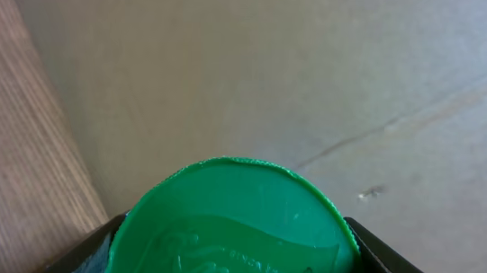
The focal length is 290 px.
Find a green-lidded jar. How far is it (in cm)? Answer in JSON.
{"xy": [235, 226], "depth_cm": 7.3}
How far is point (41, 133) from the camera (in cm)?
25.2
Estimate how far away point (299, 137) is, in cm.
24.4
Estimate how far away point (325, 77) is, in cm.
24.1
